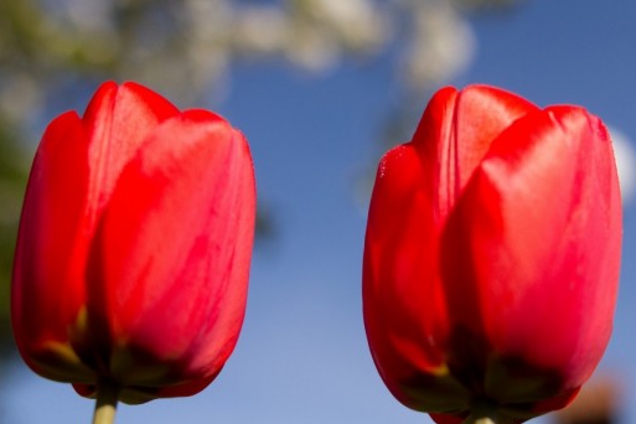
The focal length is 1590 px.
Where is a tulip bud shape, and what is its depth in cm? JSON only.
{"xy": [492, 257], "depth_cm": 29.4}
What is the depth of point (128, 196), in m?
0.31
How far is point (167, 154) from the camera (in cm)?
30.9
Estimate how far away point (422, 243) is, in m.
0.30
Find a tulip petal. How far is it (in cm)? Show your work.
Position in the image: (544, 251)
Edge pixels: (537, 399), (552, 109)
Apparent size = sqrt((552 - 537)^2 + (399 - 109)^2) = 290 px
Actual size: about 5.5 cm
Distance = focal length * actual size / apparent size = 1590 * 5.5 / 290 = 30.2 cm
